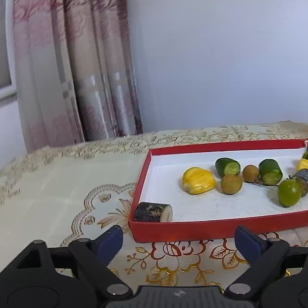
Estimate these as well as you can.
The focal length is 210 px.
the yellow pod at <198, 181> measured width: 0.05 meters
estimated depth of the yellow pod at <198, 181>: 0.28 meters
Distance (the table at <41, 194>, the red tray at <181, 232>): 0.29 meters
